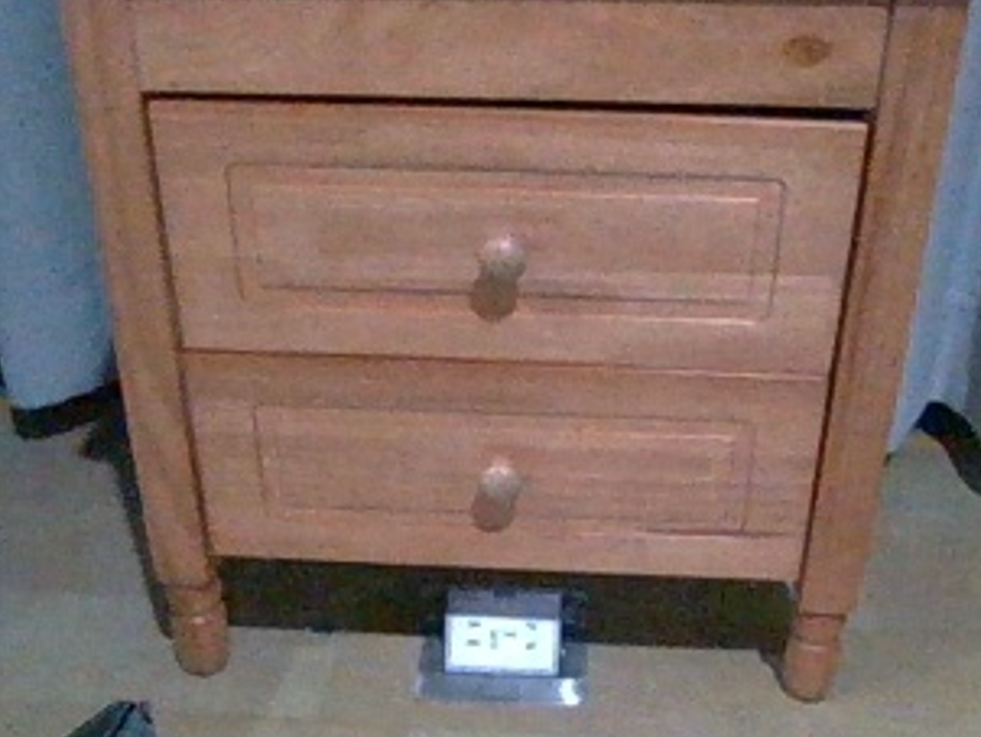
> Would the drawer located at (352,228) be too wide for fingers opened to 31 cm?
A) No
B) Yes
A)
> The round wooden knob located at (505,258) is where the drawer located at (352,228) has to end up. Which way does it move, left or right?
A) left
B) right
B)
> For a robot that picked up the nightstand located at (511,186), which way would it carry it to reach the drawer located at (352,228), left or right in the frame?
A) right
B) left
B)
